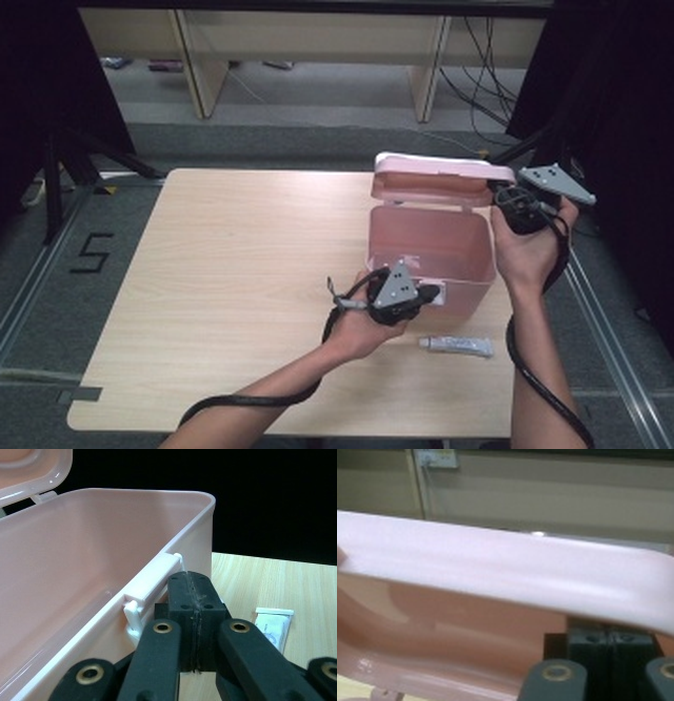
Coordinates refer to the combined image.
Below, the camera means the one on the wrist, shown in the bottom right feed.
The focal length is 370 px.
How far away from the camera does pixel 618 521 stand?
5.003 feet

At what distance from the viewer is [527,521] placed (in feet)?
5.440

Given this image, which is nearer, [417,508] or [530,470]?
[530,470]

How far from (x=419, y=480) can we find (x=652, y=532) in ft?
3.460

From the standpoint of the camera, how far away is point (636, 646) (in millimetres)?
74

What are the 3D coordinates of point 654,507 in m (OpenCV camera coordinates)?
(0.614, -0.281, 1.455)

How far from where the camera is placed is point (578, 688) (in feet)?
0.207

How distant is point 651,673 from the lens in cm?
6.5

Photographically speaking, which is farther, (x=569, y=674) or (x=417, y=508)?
(x=417, y=508)

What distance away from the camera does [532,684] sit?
0.066 metres

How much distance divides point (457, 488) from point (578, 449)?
84.2 centimetres

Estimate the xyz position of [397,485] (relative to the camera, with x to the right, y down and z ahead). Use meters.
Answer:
(-0.481, -0.405, 1.774)

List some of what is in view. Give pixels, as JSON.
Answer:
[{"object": "raised lid", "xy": [483, 564]}]

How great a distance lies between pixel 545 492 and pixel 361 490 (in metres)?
0.882

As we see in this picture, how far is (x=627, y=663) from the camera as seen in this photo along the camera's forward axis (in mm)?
74

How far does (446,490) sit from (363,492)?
41.5cm

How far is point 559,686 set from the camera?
0.065m
